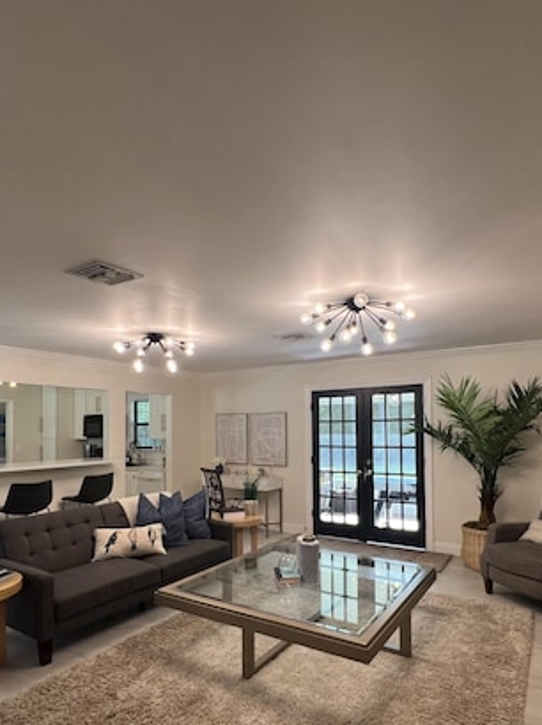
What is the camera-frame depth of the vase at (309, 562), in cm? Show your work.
Edges: (308, 535), (309, 583)
True size across the view ≈ 34.0 cm
Size in pixels = √((309 - 308)² + (583 - 535)²) = 48 px
Focal length ≈ 460 px
Depth = focal length × true size / size in pixels = 460 × 34.0 / 48 = 325.8 cm
